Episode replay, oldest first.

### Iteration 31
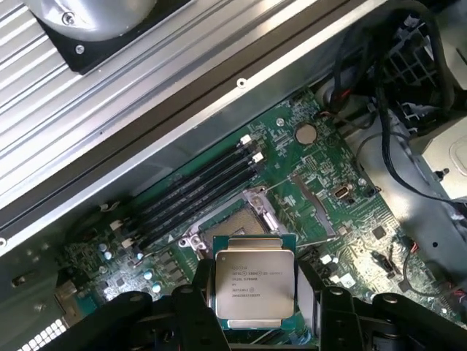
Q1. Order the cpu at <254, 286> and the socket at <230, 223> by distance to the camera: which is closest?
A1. cpu

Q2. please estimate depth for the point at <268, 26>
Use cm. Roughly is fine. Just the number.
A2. 31

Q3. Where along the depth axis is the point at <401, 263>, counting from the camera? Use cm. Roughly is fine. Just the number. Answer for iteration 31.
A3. 29


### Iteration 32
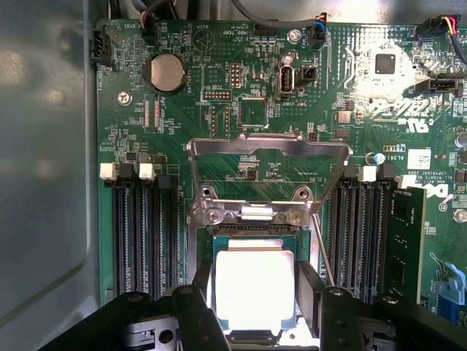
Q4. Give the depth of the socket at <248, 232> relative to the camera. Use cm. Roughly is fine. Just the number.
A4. 16


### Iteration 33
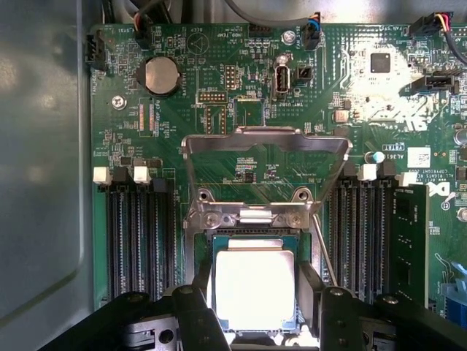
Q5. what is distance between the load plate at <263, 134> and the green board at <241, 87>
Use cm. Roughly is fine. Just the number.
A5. 7

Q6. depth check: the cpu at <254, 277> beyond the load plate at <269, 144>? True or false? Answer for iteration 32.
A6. true

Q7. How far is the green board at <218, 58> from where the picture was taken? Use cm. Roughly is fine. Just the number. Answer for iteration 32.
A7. 16


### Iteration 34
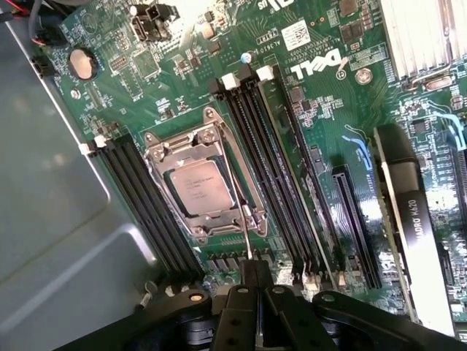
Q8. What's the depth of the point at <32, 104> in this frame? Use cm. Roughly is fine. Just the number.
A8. 21

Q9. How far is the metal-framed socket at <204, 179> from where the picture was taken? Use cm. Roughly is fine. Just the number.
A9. 21

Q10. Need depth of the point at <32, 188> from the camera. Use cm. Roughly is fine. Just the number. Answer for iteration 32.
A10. 12

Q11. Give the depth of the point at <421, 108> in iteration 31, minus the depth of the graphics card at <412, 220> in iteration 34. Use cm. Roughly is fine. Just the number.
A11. 16

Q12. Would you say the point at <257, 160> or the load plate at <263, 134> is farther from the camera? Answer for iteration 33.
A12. point at <257, 160>

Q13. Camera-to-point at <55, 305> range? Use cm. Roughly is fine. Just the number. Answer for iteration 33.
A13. 13

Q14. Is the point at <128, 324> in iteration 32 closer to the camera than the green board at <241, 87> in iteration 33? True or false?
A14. true

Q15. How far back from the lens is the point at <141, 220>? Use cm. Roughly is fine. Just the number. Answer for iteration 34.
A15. 26

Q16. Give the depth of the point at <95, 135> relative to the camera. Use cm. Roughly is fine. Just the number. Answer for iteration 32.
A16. 16

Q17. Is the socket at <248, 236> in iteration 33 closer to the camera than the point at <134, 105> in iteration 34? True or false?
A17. true

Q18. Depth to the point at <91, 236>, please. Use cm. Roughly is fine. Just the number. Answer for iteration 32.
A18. 16

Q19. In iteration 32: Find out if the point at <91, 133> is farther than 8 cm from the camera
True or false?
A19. true

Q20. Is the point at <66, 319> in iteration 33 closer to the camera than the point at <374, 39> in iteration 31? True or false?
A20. true

